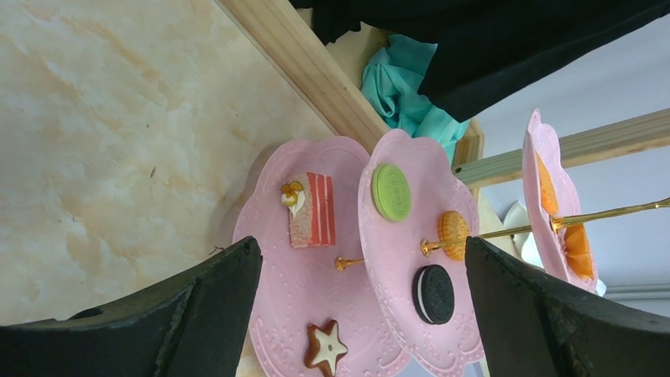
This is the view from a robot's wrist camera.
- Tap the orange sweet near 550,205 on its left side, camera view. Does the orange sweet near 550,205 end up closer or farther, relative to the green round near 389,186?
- Farther.
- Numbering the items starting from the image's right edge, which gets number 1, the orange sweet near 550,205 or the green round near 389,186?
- The orange sweet.
